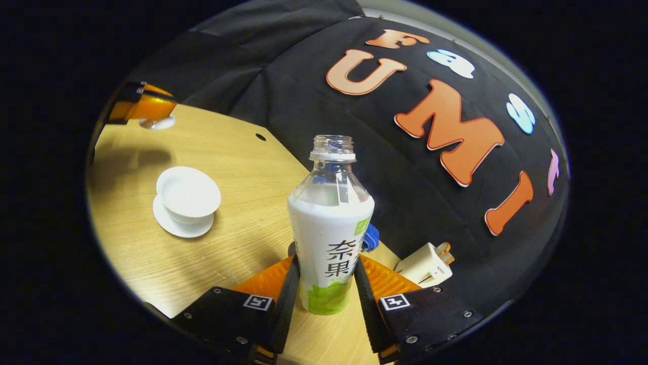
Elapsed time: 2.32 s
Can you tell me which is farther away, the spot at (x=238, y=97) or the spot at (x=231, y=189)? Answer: spot at (x=238, y=97)
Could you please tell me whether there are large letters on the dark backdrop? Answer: Yes, there are large letters on the dark backdrop.
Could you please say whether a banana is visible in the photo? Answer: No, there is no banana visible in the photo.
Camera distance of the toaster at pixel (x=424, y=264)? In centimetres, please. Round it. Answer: 31
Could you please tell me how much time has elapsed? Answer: The elapsed time is 2.32 s.
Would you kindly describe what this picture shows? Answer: A gripper with black and orange fingers is at a clear-necked bottle with a white and green label, with a white cup on a saucer on a wooden table and colourful letters on a black backdrop behind.
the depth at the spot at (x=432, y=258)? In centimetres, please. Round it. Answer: 30
